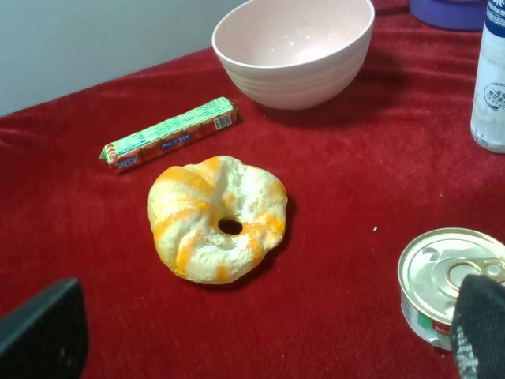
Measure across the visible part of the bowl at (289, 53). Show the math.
Real size ≈ 13.0 cm
Opposite edges: (217, 54), (365, 54)
Size in the image = 365 - 217 = 148 px
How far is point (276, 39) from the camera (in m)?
0.51
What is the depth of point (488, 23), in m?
0.32
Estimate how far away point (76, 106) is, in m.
0.55
